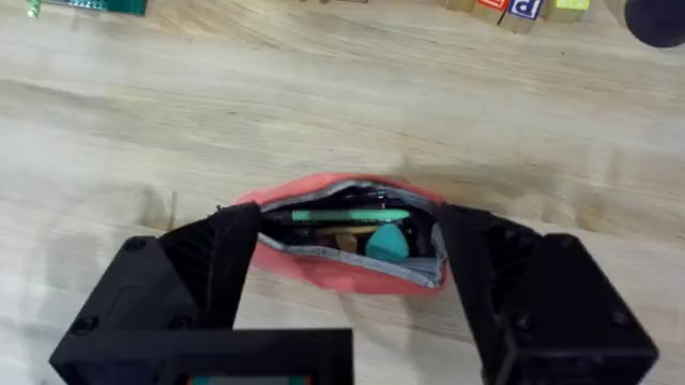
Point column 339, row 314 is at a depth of 41.8 centimetres.
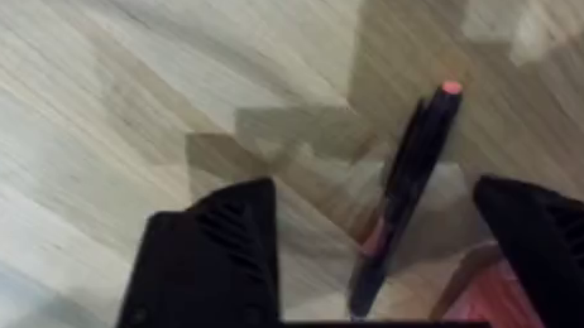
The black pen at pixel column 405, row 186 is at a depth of 20.3 centimetres.
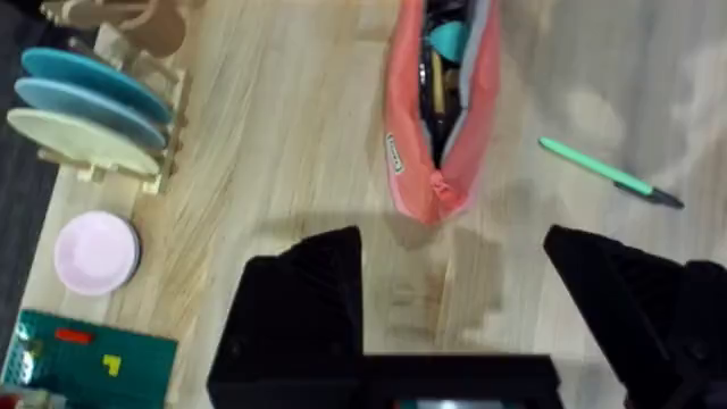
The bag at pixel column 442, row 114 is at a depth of 38.1 centimetres.
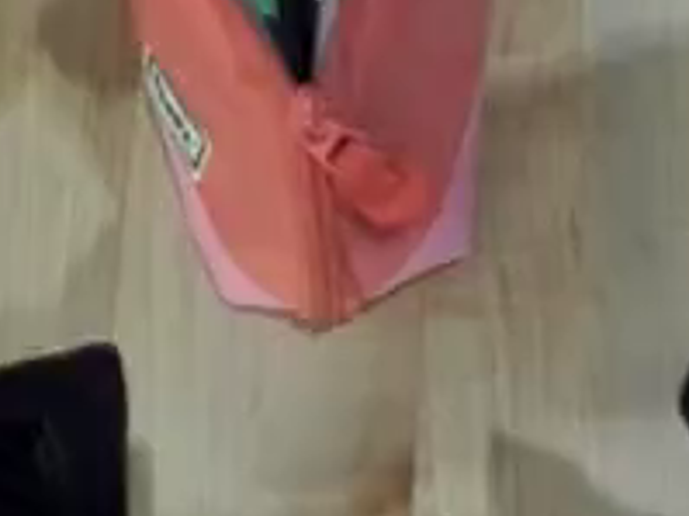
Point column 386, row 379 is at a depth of 37.8 centimetres.
